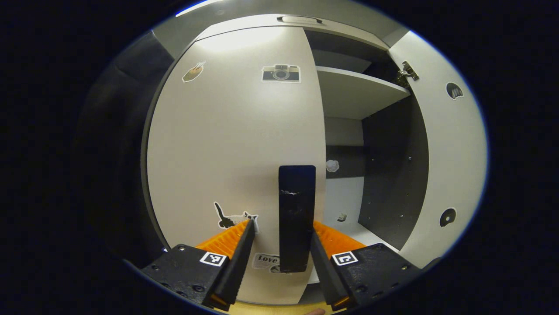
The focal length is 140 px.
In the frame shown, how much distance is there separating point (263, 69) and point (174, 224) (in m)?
0.288

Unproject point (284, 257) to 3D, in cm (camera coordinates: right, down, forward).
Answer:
(0.5, 11.1, 10.8)

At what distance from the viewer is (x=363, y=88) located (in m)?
0.222

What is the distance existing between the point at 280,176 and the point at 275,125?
0.227ft

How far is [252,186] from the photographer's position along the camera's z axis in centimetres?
14.7

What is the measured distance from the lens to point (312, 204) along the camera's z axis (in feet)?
0.361

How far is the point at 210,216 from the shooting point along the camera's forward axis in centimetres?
14.7

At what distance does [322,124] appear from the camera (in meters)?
0.149

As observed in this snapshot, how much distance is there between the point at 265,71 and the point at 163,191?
0.239 meters

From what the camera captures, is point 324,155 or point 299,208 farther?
point 324,155

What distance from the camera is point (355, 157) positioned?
46.9cm

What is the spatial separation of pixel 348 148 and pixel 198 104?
0.484 metres

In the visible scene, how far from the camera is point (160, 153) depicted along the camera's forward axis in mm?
148

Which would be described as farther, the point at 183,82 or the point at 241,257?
the point at 183,82

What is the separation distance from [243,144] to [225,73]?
127 mm

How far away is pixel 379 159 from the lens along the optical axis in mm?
361

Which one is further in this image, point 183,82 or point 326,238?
point 183,82

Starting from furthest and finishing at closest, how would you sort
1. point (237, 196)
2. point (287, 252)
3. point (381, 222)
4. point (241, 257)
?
1. point (381, 222)
2. point (237, 196)
3. point (287, 252)
4. point (241, 257)

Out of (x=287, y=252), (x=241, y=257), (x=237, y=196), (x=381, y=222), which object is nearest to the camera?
(x=241, y=257)

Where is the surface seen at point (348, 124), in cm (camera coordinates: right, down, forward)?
(26.2, -15.0, 46.7)

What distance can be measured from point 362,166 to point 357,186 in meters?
0.086

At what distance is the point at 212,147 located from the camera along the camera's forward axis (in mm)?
148

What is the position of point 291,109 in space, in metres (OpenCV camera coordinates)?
(0.013, -0.066, 0.150)
